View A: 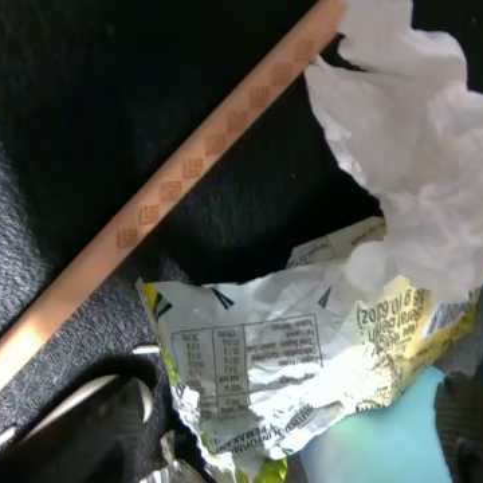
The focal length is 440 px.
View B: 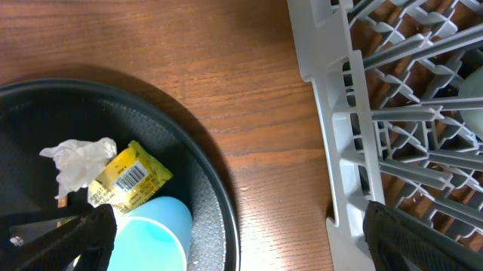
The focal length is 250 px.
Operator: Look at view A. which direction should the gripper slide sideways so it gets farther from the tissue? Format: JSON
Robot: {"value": "left"}
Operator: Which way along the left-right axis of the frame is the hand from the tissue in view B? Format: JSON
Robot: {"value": "right"}
